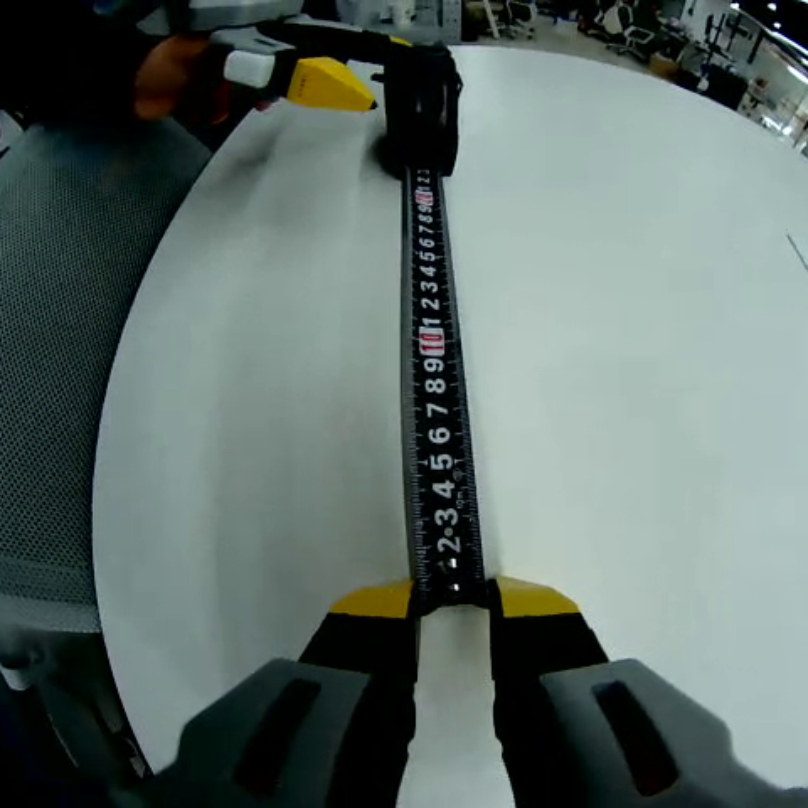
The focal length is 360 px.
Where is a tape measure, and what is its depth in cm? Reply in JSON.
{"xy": [441, 492], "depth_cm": 12.1}
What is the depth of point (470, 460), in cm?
12.7
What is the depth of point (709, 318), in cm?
16.1
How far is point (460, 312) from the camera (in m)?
0.162
